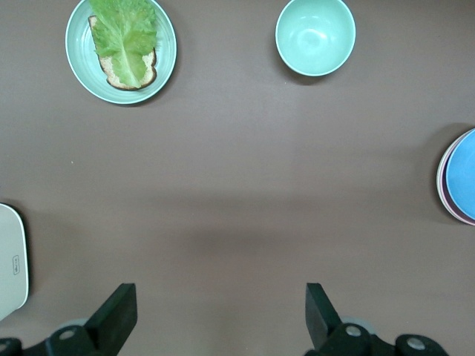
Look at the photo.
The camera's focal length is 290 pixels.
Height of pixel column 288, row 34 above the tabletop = 0.022 metres
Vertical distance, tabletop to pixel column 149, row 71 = 0.016 metres
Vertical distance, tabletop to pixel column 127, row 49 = 0.035 metres
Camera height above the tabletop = 0.566 metres
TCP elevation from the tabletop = 0.413 metres
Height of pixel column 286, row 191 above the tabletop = 0.000 metres
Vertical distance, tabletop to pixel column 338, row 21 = 0.028 metres
